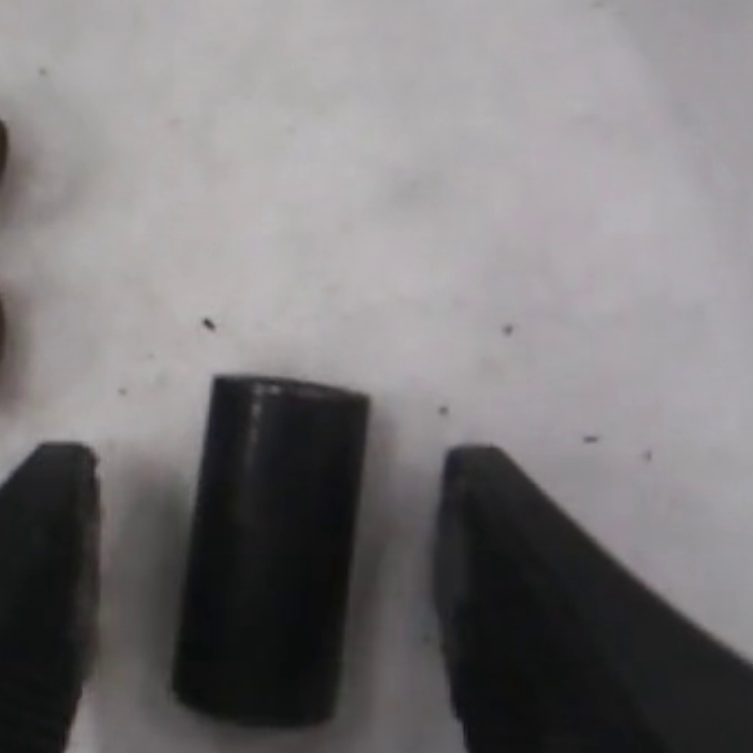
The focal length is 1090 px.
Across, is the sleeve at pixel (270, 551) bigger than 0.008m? Yes.
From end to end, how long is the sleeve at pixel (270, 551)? 0.037m.
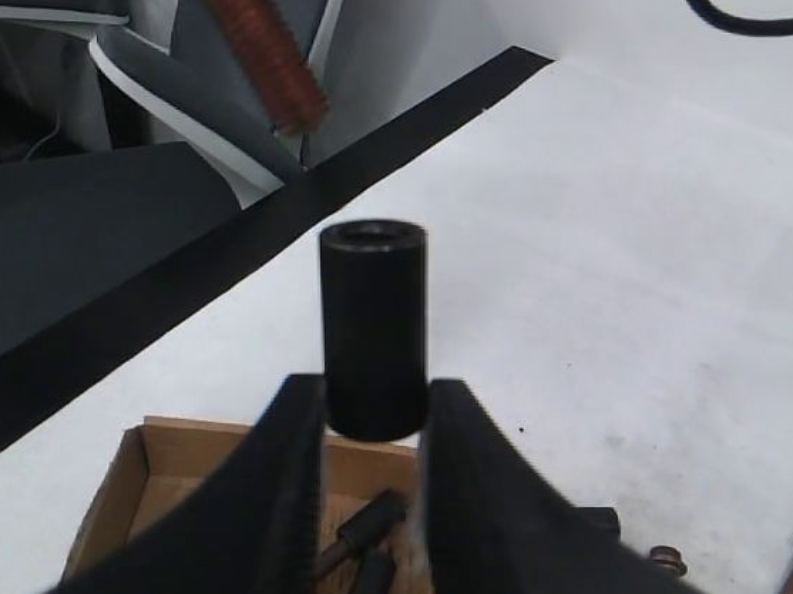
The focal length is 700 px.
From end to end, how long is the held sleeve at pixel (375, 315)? 0.037m.
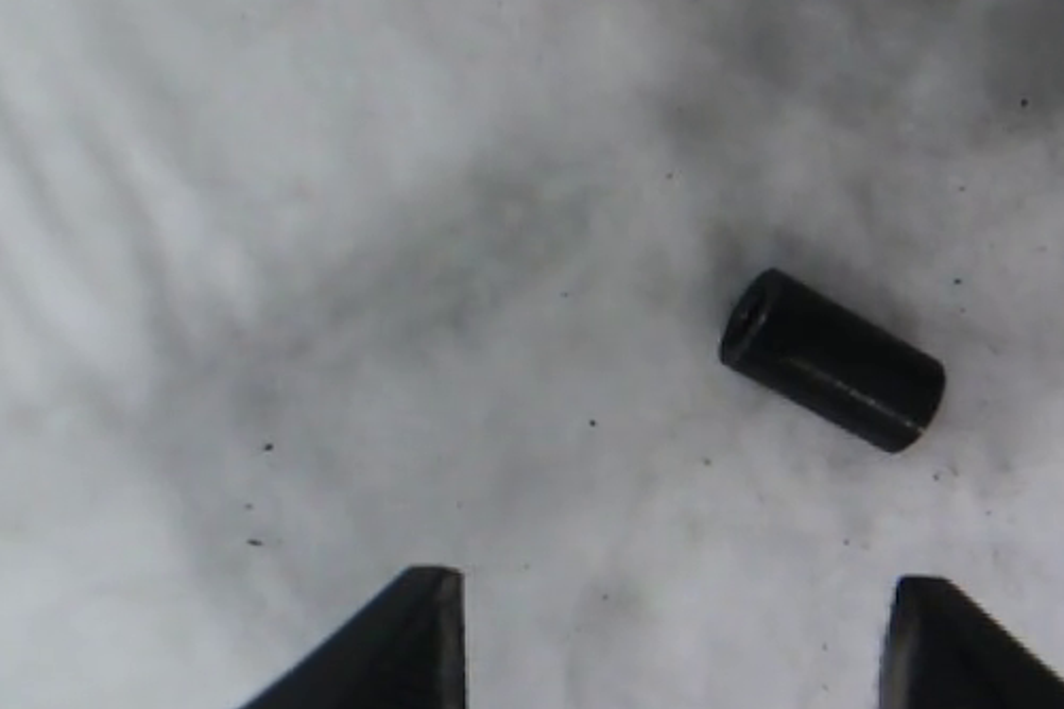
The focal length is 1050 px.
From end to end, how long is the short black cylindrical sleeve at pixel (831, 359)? 0.036m.
